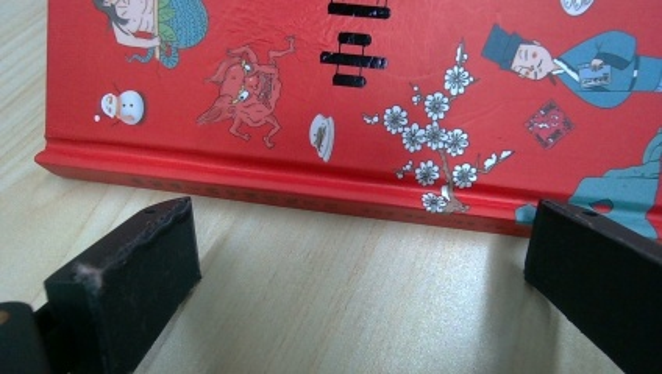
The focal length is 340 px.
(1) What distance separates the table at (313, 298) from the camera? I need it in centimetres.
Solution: 9.1cm.
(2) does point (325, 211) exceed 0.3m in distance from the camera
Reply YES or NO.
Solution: NO.
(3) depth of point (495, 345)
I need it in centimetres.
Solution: 8.5cm.
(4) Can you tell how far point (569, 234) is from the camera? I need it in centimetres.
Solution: 7.2cm.
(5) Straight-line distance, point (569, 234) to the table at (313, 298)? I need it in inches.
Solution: 2.5in.
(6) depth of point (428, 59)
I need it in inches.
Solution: 3.4in.
